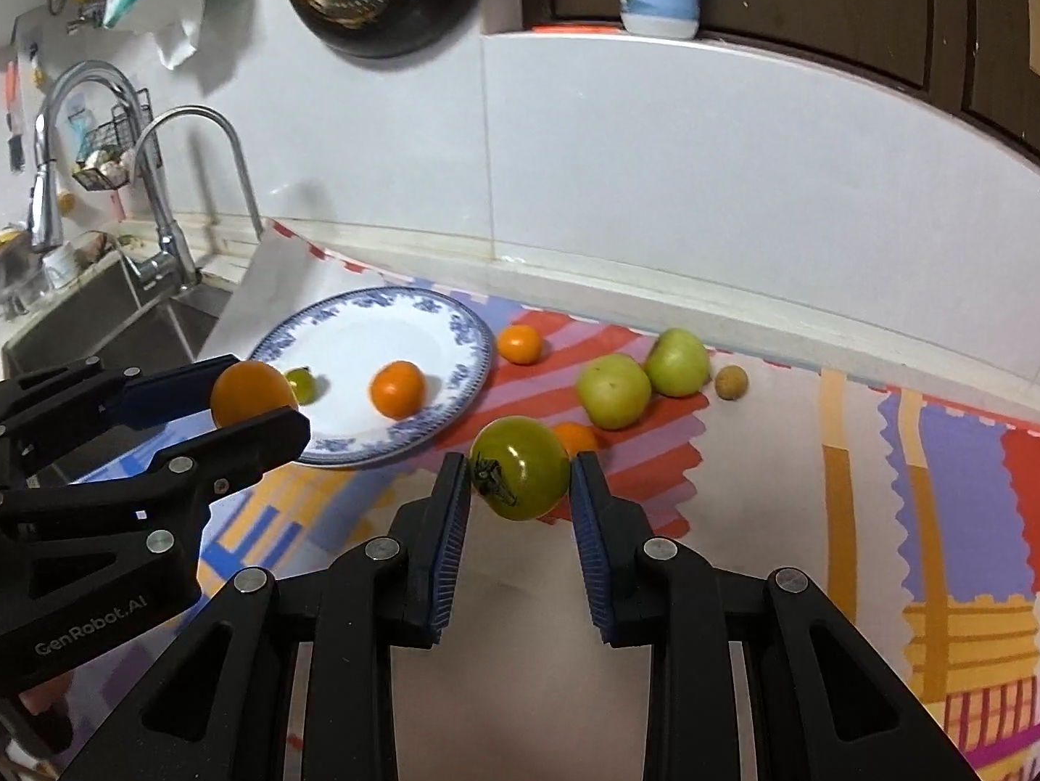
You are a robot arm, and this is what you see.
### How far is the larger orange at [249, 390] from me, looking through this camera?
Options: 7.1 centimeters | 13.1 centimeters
13.1 centimeters

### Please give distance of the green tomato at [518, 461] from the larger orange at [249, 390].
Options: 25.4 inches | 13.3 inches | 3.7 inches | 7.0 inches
3.7 inches

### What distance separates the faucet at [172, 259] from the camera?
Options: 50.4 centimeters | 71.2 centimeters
50.4 centimeters

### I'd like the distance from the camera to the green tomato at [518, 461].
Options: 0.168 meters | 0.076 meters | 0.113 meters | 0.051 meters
0.113 meters

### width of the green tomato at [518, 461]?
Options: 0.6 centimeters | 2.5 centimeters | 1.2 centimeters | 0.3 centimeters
2.5 centimeters

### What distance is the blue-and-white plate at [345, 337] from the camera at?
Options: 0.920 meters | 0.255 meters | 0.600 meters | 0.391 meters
0.391 meters

